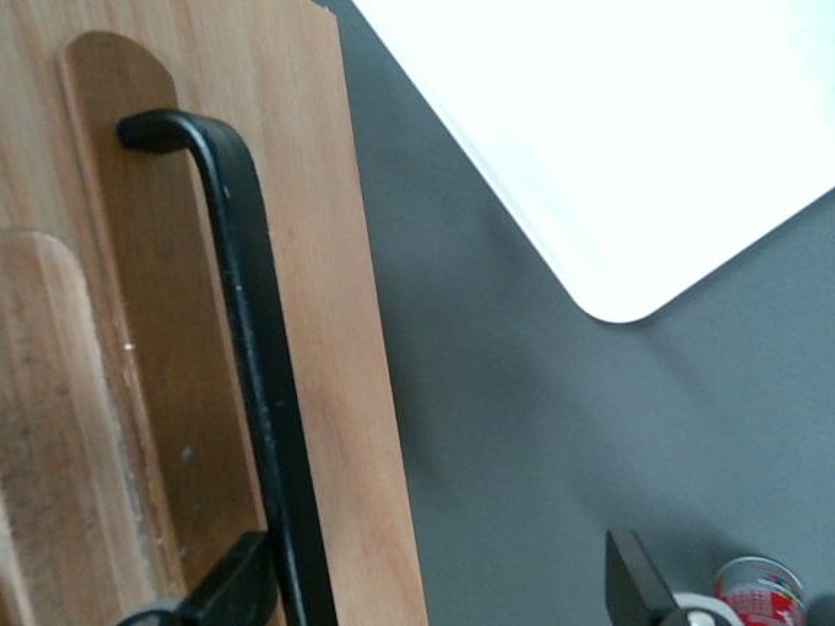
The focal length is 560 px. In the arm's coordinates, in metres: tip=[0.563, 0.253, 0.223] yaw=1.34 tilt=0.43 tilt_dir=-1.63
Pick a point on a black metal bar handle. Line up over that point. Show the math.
Black metal bar handle: pixel (218, 148)
Going straight down, the gripper lands at: (606, 360)
Offset right in the image: about -0.041 m
Offset up in the image: about 0.104 m
Image right, in the arm's axes = (cos(yaw), sin(yaw)) = (cos(1.34), sin(1.34)) = (0.229, 0.973)
Image up, in the arm's axes = (-sin(yaw), cos(yaw)) = (-0.973, 0.229)
Move = offset right * image right + offset up * image up = -0.041 * (0.229, 0.973) + 0.104 * (-0.973, 0.229) = (-0.111, -0.016) m
Target = tip + move = (0.563, 0.253) + (-0.111, -0.016) = (0.452, 0.237) m
Length of the move = sqrt((-0.111)^2 + (-0.016)^2) = 0.112 m
Already lined up (within 0.02 m)? 0.112 >= 0.02, so no
